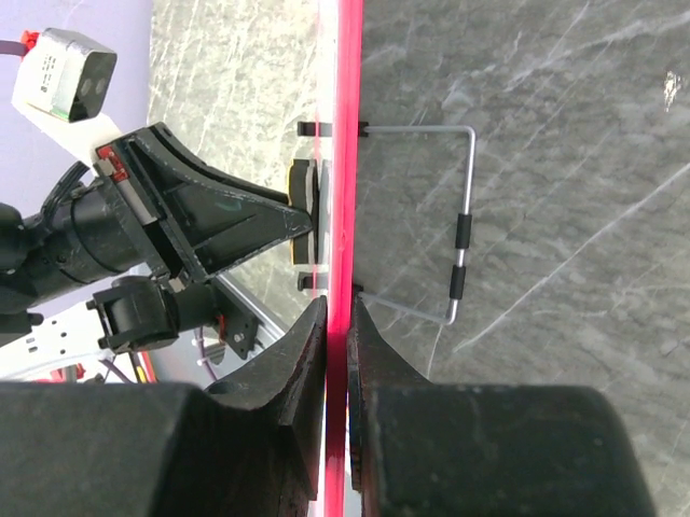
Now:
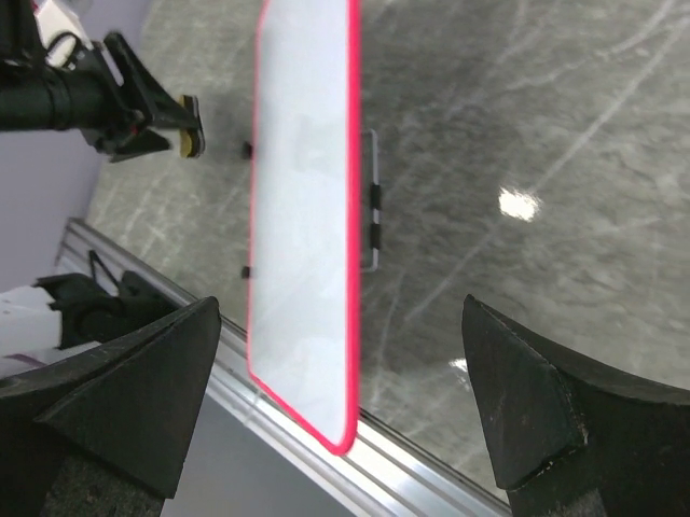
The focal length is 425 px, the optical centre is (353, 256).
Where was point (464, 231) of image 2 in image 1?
[528, 254]
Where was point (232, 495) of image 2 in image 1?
hidden
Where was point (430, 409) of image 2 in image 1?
hidden
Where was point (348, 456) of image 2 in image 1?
hidden
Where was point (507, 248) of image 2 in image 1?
[587, 286]
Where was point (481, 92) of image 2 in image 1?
[561, 46]
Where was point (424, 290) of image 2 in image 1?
[475, 321]
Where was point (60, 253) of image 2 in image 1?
hidden
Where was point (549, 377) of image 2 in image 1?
on the gripper
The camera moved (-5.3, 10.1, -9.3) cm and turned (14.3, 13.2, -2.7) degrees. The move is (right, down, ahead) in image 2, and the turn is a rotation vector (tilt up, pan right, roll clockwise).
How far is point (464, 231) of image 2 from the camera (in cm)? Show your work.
Same point in image 1: (528, 254)
Lens distortion: small
With the camera's turn undone = (528, 254) rotated by (-14.3, -13.2, 2.7) degrees = (422, 365)
Disparity in y = 365 − 231 = 134 px
Pixels from centre = 365 − 256 = 109 px
Depth = (focal length × move down − pixels from centre × move ahead) ÷ disparity = (425 × 10.1 − 109 × (-9.3)) ÷ 134 = (4292.5 − (-1013.7)) ÷ 134 = 5306.2 ÷ 134 = 39.6 cm
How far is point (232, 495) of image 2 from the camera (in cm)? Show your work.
Same point in image 1: hidden, so can't triangulate
Depth by eye ≈ 50.9 cm
